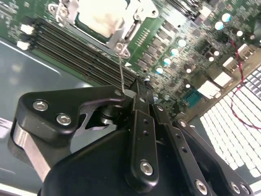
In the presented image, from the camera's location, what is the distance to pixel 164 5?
169 mm

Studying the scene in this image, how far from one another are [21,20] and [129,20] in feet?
0.403

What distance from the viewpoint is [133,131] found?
0.081 meters

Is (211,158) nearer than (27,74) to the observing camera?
Yes

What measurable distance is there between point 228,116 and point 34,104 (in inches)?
7.00

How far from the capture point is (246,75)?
0.562 ft

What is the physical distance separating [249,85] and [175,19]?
0.339 feet

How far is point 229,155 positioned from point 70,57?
0.204 meters

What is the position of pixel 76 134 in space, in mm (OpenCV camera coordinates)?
(-30, 20, 89)

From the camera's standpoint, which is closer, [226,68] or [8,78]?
[226,68]

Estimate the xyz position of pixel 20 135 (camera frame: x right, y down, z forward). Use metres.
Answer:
(-0.047, 0.017, 0.069)

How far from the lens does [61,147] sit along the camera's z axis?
69mm

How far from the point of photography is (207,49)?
0.185m

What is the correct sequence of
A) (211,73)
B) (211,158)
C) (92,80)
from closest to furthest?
(211,158) < (211,73) < (92,80)

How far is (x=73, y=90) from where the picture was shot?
0.091 m

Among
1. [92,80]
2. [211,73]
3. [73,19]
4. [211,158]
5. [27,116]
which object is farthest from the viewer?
[92,80]

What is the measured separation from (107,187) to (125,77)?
0.556ft

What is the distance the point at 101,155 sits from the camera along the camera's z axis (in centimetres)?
6.7

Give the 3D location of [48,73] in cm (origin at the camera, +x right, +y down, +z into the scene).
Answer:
(-10.4, -3.0, 20.5)

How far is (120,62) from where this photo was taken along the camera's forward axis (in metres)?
0.205

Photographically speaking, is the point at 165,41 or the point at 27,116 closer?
the point at 27,116

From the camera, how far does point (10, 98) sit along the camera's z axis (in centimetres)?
23.4
